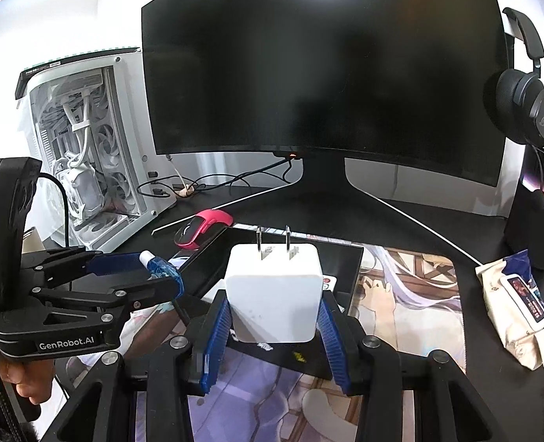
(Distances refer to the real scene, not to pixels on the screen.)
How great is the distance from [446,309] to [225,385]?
0.264 meters

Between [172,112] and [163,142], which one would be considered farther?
[163,142]

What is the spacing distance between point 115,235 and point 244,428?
0.445 m

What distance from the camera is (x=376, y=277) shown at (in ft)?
0.951

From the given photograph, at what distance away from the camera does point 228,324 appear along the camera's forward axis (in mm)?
103

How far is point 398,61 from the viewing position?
0.215m

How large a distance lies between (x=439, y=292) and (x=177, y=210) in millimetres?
555

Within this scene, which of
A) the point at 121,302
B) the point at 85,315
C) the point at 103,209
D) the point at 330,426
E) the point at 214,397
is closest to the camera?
the point at 85,315

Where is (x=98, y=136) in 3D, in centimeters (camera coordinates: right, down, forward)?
(-40.8, -20.9, 43.4)

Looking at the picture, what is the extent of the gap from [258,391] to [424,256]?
29.4 centimetres

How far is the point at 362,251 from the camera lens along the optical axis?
233mm

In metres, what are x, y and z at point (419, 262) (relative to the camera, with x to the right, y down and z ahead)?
(0.215, 0.057, 0.300)

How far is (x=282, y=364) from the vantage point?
0.198m

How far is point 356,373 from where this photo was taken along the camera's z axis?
0.199 ft

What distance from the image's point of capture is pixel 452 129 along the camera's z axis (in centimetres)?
22.4

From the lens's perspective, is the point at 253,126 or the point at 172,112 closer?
the point at 253,126

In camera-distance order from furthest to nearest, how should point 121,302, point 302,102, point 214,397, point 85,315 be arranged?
point 302,102 → point 214,397 → point 121,302 → point 85,315

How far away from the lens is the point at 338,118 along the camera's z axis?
0.287 meters

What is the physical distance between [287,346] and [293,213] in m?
0.312

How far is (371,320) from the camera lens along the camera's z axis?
0.234 m

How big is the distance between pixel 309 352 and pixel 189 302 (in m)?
0.114

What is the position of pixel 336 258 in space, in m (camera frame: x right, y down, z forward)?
(0.069, 0.040, 0.251)

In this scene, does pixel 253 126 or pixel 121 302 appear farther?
pixel 253 126
